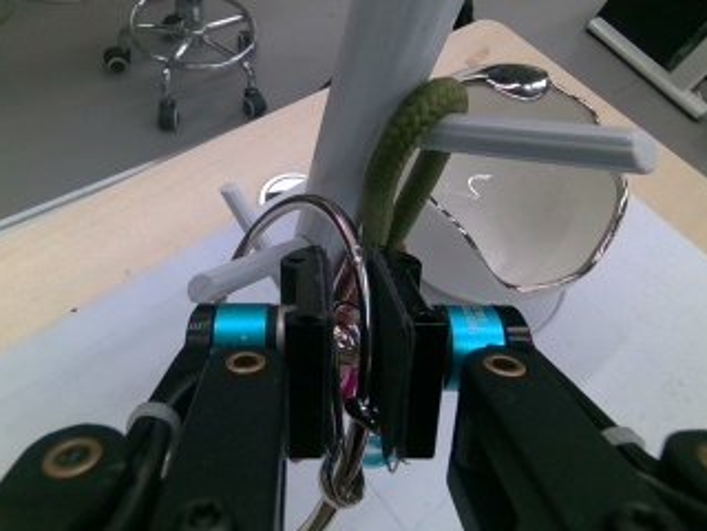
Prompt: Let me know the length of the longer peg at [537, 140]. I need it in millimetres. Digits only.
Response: 40

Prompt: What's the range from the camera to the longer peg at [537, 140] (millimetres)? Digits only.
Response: 86

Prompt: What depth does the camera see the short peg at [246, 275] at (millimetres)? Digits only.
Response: 103

